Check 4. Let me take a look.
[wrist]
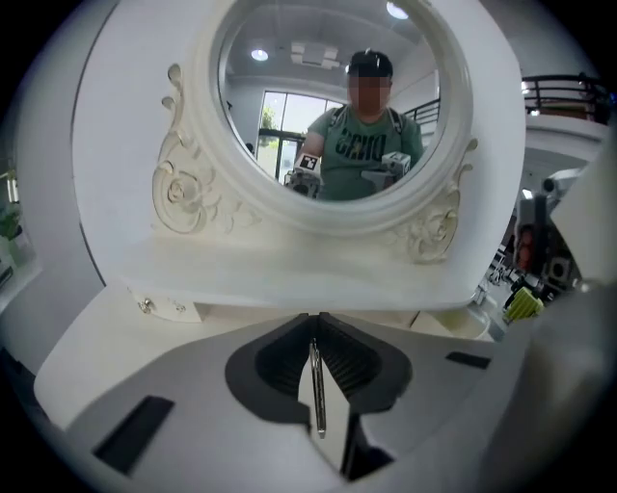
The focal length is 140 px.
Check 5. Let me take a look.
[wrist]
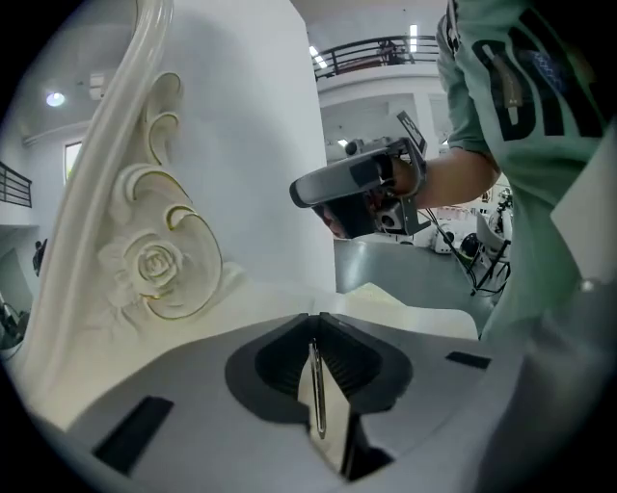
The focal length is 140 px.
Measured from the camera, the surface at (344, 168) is 4.5 inches away.
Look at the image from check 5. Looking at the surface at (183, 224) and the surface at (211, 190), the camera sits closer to the surface at (183, 224).
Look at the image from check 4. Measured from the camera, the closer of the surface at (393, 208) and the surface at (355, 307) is the surface at (355, 307).
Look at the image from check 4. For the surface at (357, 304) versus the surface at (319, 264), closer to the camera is the surface at (357, 304).
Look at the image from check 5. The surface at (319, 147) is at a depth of 21.7 inches.
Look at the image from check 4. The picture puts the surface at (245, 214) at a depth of 9.3 inches.
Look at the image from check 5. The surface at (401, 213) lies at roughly 6.0 inches from the camera.
